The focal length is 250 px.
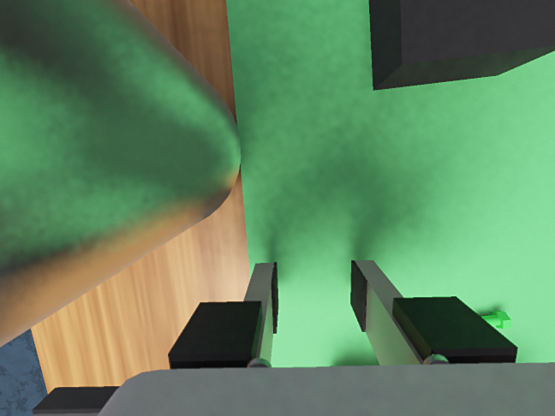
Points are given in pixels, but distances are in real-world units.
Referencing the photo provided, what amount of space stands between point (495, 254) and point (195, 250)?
15.3cm

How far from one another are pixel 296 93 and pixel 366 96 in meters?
0.032

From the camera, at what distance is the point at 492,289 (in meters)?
0.124

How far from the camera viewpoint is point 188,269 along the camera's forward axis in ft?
0.431

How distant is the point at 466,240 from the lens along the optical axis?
12.0cm

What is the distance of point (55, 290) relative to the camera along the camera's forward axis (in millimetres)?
34

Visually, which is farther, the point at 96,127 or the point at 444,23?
the point at 444,23

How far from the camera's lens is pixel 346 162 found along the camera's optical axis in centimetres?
11.7

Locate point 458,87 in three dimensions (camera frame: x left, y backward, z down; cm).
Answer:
(-8.2, -10.9, -5.5)

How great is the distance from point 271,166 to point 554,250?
14.9cm

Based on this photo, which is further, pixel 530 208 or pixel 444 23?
pixel 530 208

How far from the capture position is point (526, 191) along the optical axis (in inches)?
4.52

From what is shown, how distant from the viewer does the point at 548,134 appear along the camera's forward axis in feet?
0.361

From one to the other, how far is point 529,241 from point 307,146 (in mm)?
121

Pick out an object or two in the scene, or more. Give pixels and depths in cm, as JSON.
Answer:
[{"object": "mug", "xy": [83, 145], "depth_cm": 2.9}]

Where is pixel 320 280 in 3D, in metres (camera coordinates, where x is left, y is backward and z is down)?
(-0.023, -0.128, 0.038)

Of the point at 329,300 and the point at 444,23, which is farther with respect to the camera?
the point at 329,300

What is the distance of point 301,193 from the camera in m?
0.121
